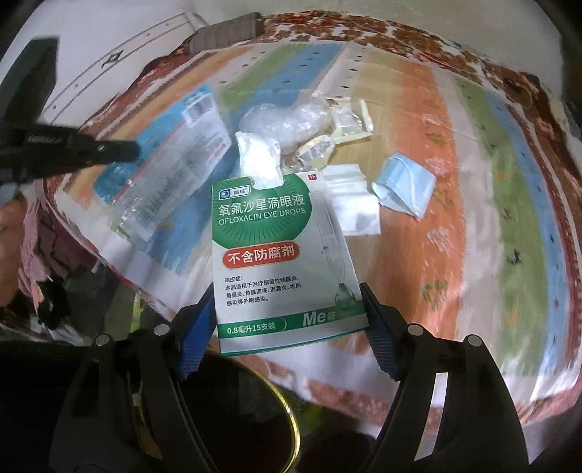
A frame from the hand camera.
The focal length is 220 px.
The distance from the camera to the point at x=170, y=99 exceeds that to the point at x=234, y=340 by 41.7 cm.
In camera coordinates, the point at x=206, y=263 has a depth of 24.3 cm.
Of the point at x=361, y=118 and the point at x=370, y=360, the one sitting further away is the point at x=361, y=118.
The point at x=234, y=340 and the point at x=278, y=108 sit about 27.9 cm from each other.
Between the point at x=361, y=118 and the point at x=358, y=80, the distance is 23.1 cm.
